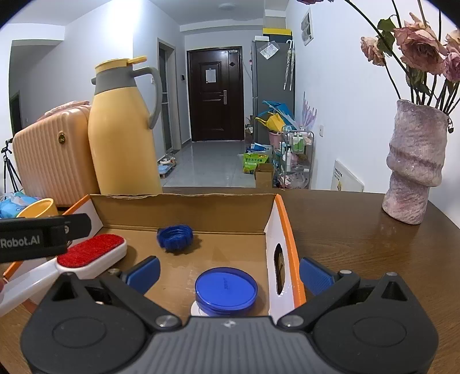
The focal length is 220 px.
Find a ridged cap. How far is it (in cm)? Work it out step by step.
Position in the image: (175, 236)
Opposite edges: (157, 242), (193, 236)
Apparent span = sqrt((193 - 157)^2 + (242 - 236)^2) = 36 px
Physical span: about 5.2 cm
Depth = focal length * physical span / apparent span = 220 * 5.2 / 36 = 31.8 cm
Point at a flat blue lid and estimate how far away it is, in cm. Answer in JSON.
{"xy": [226, 288], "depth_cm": 20.9}
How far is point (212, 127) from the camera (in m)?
4.282
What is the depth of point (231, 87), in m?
3.839
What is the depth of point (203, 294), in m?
0.198
